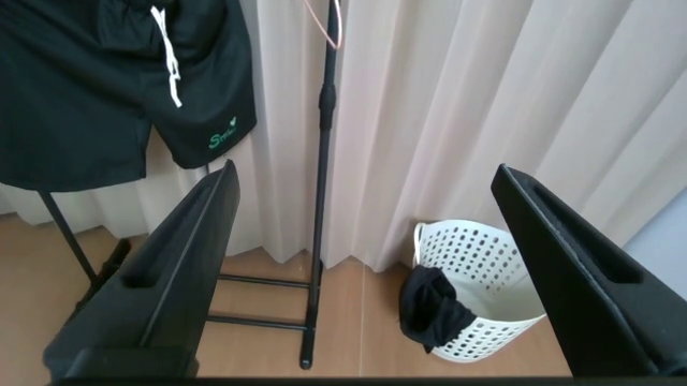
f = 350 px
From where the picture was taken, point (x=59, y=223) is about 38.7 inches away.
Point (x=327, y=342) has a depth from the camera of 45.6 inches.
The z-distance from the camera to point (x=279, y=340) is 45.2 inches.
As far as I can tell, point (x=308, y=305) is 47.7 inches from the camera.
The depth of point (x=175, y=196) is 47.2 inches.
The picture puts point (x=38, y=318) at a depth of 43.9 inches.
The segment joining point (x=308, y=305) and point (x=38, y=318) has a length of 34.7 inches.
